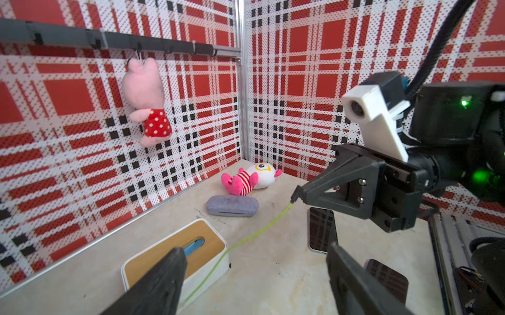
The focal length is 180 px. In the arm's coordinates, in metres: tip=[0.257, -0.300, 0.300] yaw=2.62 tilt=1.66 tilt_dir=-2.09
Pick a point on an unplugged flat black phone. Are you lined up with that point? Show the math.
Unplugged flat black phone: pixel (321, 231)
Going straight down, the gripper lands: below the picture
Offset right in the picture ≈ 0.166 m
Offset up in the picture ≈ 0.299 m
Picture right, in the arm's axes = (cos(yaw), sin(yaw)) = (cos(2.62), sin(2.62)) = (-0.867, 0.498)
Picture up, in the arm's axes = (-sin(yaw), cos(yaw)) = (-0.498, -0.867)
Move = offset right * picture right + offset up * picture up = 0.166 * (-0.867, 0.498) + 0.299 * (-0.498, -0.867) = (-0.293, -0.177) m
New position = tip + move = (0.257, -0.300) + (-0.293, -0.177) = (-0.036, -0.477) m
Distance to move = sqrt((-0.293)^2 + (-0.177)^2) = 0.342 m
Lined up (within 0.02 m)? 0.342 >= 0.02, so no
